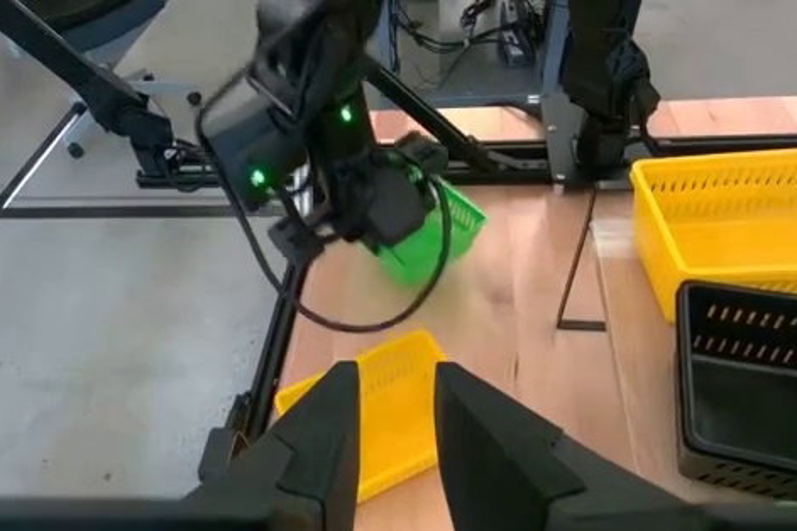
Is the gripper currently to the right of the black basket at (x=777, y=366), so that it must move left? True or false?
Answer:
false
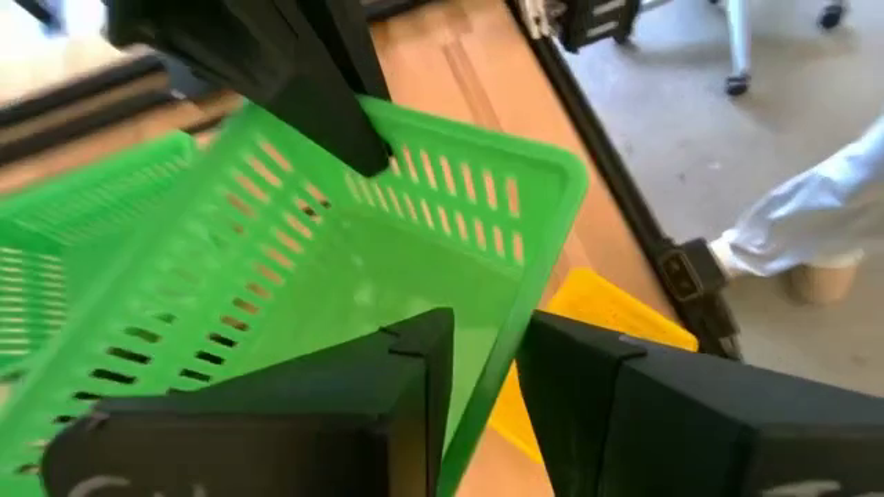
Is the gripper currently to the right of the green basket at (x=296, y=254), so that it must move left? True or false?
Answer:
true
